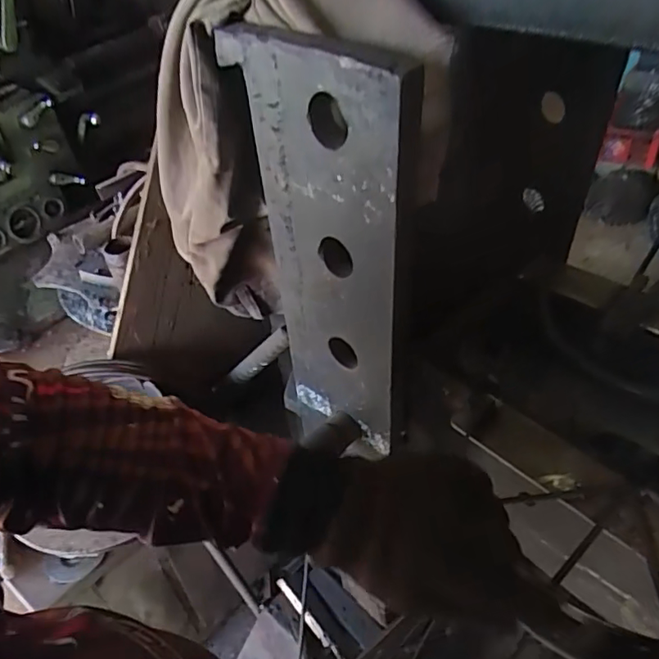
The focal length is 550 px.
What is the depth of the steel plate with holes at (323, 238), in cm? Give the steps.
Edge pixels: (328, 41), (304, 432)
True size ≈ 30.9 cm
Size in pixels = √((328 - 304)² + (432 - 41)²) = 392 px
Distance = focal length × true size / size in pixels = 550 × 30.9 / 392 = 43.4 cm
